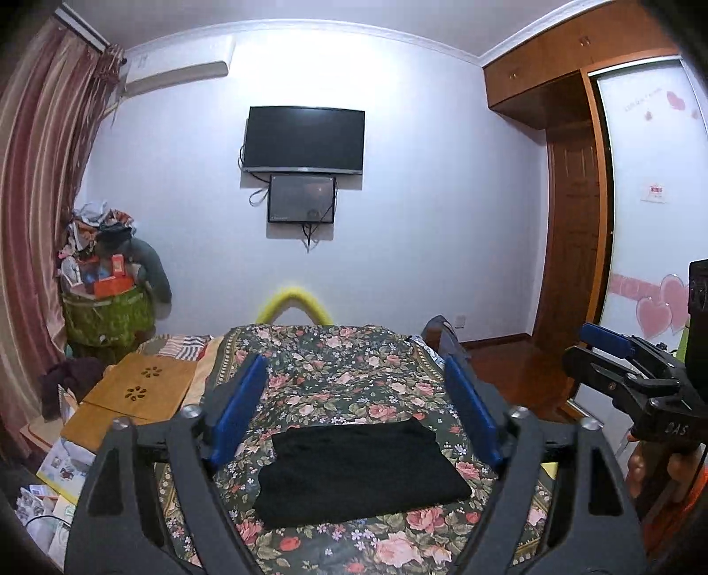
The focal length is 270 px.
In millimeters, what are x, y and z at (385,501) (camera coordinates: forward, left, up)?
(289, -42, -301)

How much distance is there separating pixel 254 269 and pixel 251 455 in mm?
1370

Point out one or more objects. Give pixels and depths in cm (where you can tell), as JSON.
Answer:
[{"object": "curtain", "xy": [40, 177]}, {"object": "yellow padded arch", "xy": [294, 300], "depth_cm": 171.3}, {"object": "black garment", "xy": [358, 473], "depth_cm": 35.0}, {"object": "green basket", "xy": [106, 318]}, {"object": "wardrobe", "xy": [645, 236]}, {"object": "floral bedspread", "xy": [336, 354], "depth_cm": 94.6}]

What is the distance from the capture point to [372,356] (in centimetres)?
92.4

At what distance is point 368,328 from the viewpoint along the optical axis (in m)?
1.06

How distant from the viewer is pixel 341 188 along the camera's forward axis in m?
1.64

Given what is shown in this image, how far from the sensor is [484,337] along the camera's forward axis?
2.18 metres

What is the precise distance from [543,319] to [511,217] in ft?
3.23

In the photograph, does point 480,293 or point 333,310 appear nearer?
point 333,310

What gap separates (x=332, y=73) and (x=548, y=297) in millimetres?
2516

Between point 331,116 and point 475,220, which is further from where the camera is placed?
point 475,220

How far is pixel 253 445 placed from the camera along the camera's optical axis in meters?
0.45

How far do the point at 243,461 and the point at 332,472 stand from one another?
0.592ft

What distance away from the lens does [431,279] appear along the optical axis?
1919mm

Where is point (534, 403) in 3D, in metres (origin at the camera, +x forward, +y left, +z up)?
(1.344, -1.145, -0.753)

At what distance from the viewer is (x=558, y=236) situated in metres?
1.86

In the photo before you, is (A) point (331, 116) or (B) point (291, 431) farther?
(A) point (331, 116)

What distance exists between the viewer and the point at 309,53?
1.35 m
